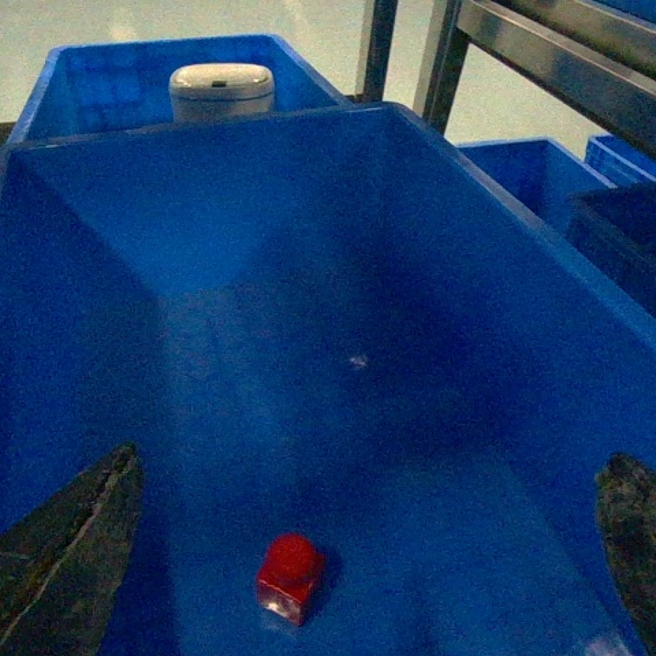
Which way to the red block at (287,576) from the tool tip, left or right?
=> left
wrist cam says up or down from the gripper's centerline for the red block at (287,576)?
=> down
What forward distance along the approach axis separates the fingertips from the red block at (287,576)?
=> 117 mm
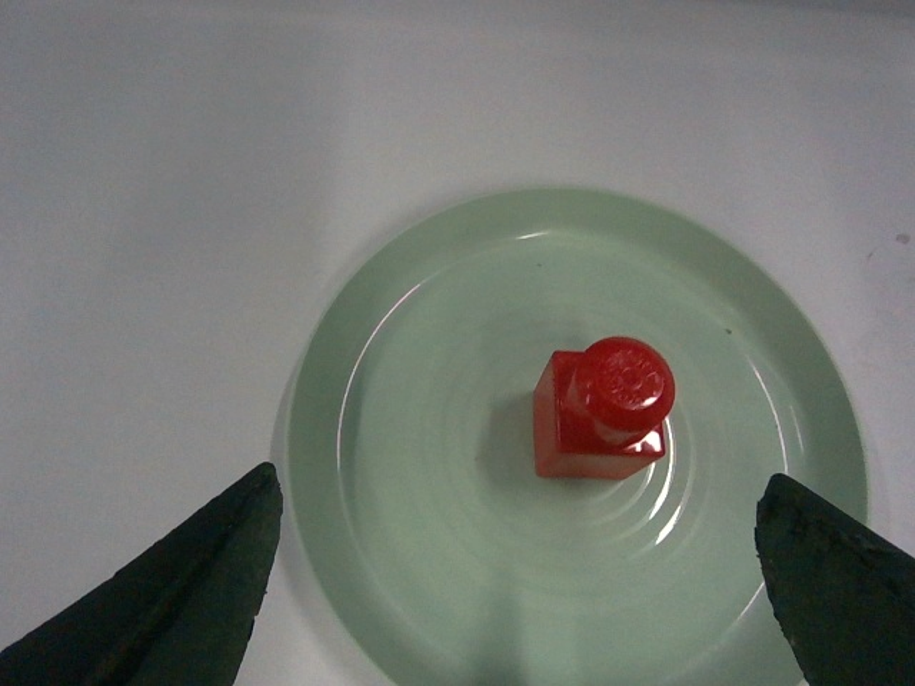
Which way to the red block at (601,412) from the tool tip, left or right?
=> right
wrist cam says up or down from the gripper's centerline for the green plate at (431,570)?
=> down
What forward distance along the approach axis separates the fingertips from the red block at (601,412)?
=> 43 mm
